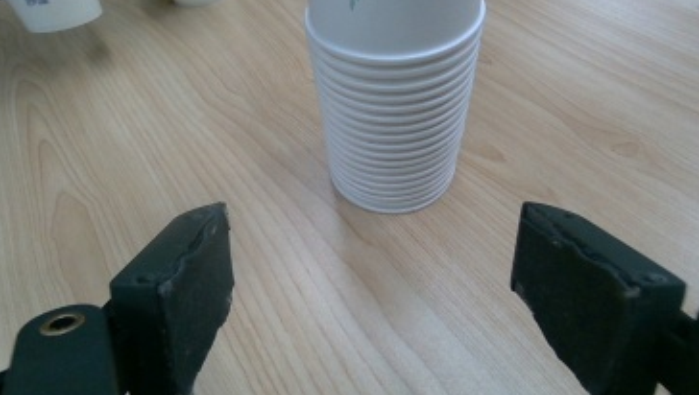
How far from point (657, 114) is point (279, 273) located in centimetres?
24.3

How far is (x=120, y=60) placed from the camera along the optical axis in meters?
0.336

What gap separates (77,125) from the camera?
0.957 ft

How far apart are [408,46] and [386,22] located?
12 millimetres

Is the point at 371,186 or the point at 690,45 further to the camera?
the point at 690,45

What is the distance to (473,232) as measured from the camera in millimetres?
215

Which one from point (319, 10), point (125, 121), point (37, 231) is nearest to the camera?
point (319, 10)

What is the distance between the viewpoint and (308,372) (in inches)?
7.00

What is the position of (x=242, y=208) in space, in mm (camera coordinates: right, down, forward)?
(-60, 6, 236)

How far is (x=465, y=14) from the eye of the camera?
152mm

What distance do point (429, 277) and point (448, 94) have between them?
8.5cm

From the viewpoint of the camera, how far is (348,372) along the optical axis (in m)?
0.177

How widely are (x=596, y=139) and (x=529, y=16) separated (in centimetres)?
13.5

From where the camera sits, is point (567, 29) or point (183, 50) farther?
point (183, 50)

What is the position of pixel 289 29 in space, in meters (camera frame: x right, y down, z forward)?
(-0.050, -0.138, 0.345)

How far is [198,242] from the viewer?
79mm

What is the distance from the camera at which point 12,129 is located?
0.294 metres

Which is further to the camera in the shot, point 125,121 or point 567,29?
point 567,29

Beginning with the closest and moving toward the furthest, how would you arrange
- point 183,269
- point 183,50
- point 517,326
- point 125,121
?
point 183,269
point 517,326
point 125,121
point 183,50

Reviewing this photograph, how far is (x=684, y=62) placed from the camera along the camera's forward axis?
0.282 m

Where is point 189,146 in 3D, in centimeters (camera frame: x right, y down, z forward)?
(-10.4, -3.3, 27.0)

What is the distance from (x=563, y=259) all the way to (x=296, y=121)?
0.718ft

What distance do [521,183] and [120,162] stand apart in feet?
0.805
